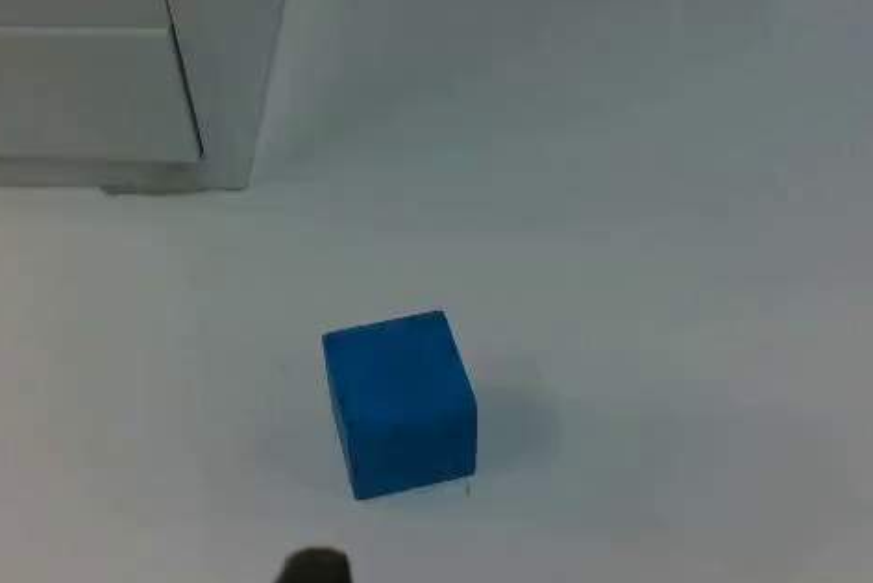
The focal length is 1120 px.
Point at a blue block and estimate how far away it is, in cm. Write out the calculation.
Pixel: (405, 406)
Opposite edges: (385, 322), (422, 484)
Apparent size = √((422 − 385)² + (484 − 322)²) = 166 px
True size ≈ 6.4 cm
Depth = focal length × true size ÷ apparent size = 1120 × 6.4 ÷ 166 = 43.2 cm
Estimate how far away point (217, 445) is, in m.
0.457
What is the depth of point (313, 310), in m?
0.501
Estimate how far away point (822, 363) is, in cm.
47.0
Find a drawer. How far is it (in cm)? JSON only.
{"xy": [73, 95], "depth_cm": 50.8}
